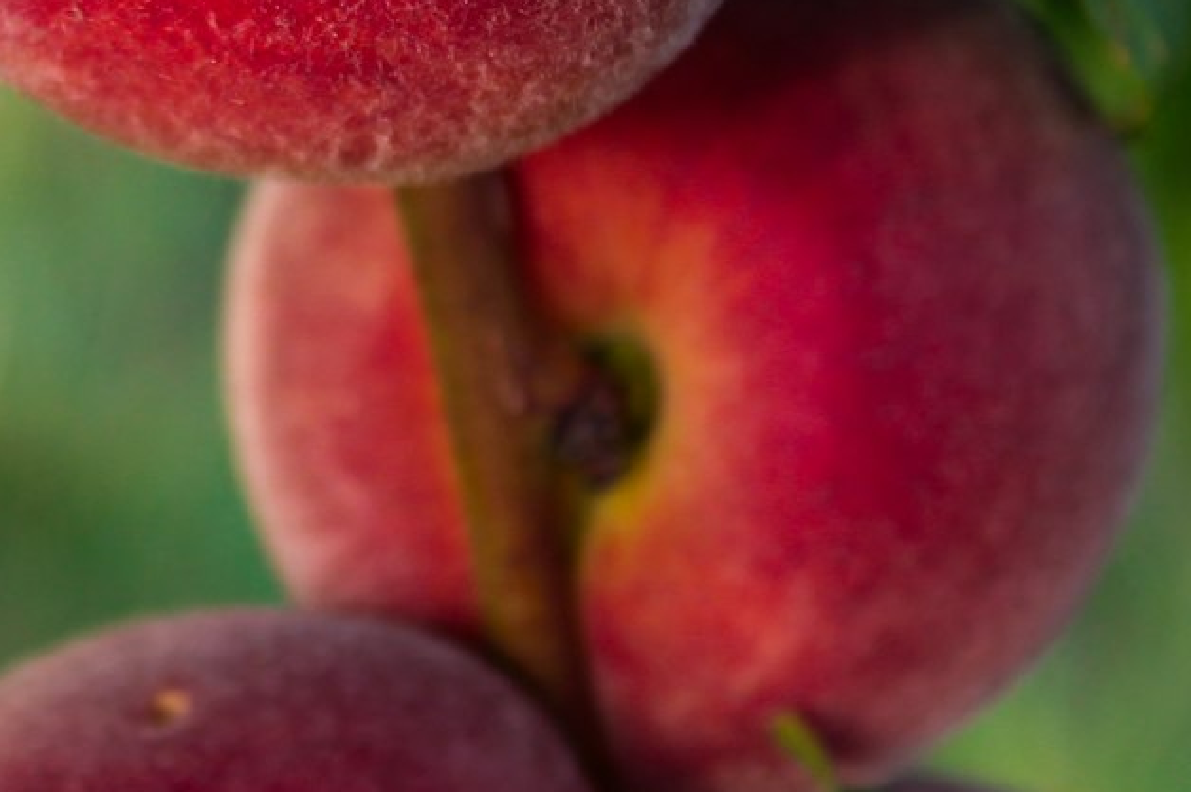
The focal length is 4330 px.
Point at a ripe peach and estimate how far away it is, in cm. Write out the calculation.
Position in the image: (759, 366)
Opposite edges: (283, 573), (1144, 211)
Size in the image = √((1144 − 283)² + (573 − 211)²) = 934 px
Actual size ≈ 7.1 cm
Distance = focal length × actual size ÷ size in the image = 4330 × 7.1 ÷ 934 = 32.9 cm
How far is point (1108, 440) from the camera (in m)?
0.336
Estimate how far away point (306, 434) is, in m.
0.344
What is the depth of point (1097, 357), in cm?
33.3
